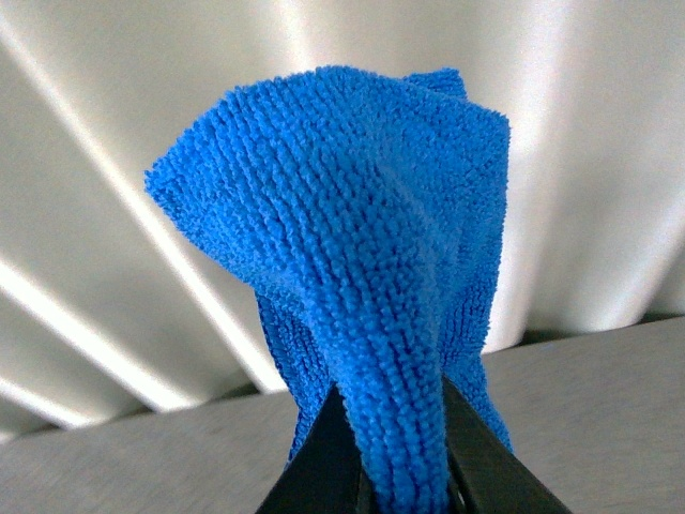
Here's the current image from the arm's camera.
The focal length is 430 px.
For this image, determine the depth of pixel (x=58, y=99).
[a] 51.8 cm [b] 101.1 cm [c] 26.6 cm
c
Would you say pixel (x=660, y=178) is behind pixel (x=534, y=363), depth-wise, from the camera's view?
[a] Yes [b] No
b
Which is the closer of the two, pixel (x=278, y=48) or pixel (x=352, y=363)?
[a] pixel (x=278, y=48) [b] pixel (x=352, y=363)
b
What is the distance between the camera and pixel (x=377, y=432)?
[a] 6.5 cm [b] 3.3 cm [c] 1.7 cm [d] 0.9 cm
a
